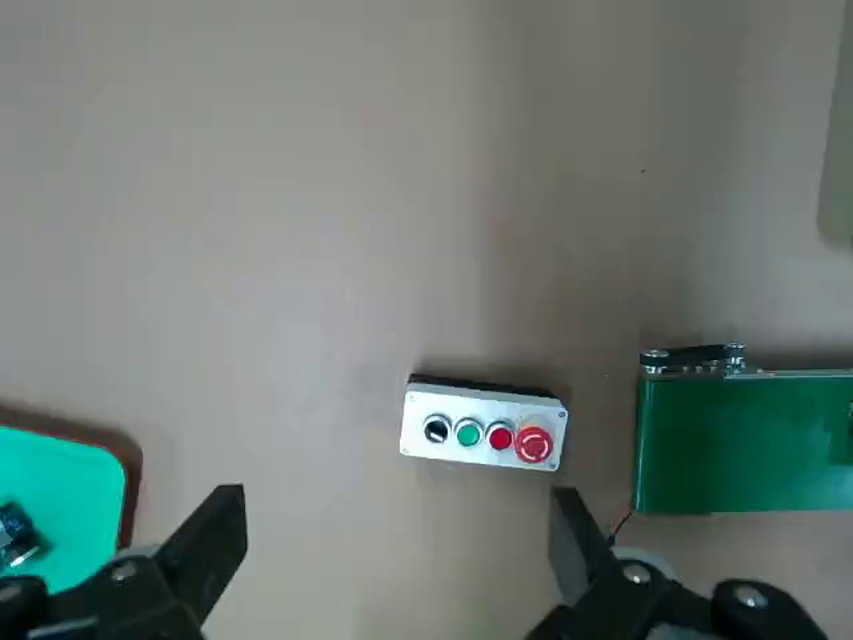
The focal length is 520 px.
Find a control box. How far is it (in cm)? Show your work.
Position in the image: (460, 420)
Edges: (404, 414), (565, 433)
Size in the image = √((565 − 404)² + (433 − 414)²) = 162 px
Physical size ≈ 16.9 cm
Distance = focal length × physical size ÷ size in the image = 520 × 16.9 ÷ 162 = 54.2 cm
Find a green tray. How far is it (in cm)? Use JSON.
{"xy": [69, 486], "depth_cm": 60.5}
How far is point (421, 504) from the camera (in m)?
0.63
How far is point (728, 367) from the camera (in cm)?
55.1
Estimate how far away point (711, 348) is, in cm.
56.2
